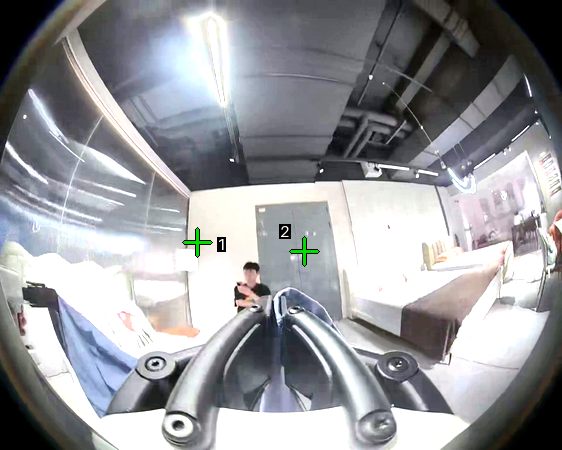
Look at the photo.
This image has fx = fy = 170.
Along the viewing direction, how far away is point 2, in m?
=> 3.03 m.
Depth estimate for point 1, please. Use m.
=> 2.93 m.
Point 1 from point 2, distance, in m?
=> 2.05 m.
